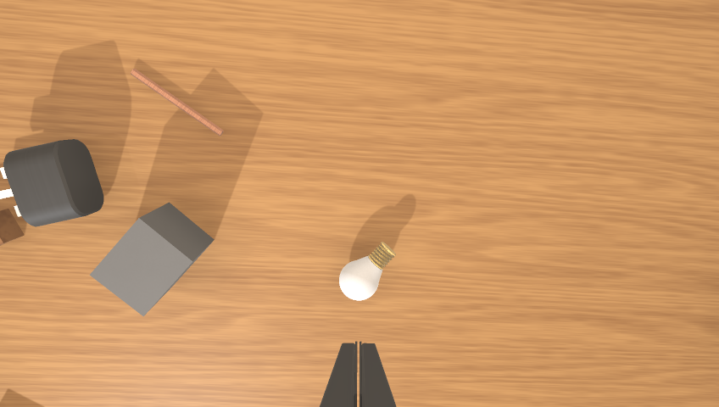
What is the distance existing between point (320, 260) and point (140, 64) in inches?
5.94

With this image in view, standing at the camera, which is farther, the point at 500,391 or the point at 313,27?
the point at 500,391

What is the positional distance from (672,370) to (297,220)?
0.267m

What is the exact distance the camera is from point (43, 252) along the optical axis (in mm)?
276

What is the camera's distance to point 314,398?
0.302 m

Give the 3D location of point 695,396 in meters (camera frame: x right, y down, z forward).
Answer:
(0.227, 0.130, 0.314)

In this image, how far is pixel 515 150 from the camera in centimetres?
27.7

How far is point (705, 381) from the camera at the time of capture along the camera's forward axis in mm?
313

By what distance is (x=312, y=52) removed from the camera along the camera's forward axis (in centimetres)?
26.2

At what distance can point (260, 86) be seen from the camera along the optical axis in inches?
10.39

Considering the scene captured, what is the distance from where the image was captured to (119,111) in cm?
26.3

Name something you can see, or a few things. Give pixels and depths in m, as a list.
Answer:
- bulb (365, 273): 0.266 m
- block (152, 257): 0.236 m
- plug (52, 182): 0.236 m

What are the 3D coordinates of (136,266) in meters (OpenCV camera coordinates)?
(-0.113, 0.032, 0.237)

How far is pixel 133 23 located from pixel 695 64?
321 millimetres

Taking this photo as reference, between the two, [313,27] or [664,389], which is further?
[664,389]

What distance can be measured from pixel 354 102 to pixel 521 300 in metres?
0.162

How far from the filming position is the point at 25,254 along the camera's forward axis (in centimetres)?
27.6

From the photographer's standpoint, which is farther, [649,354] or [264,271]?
[649,354]
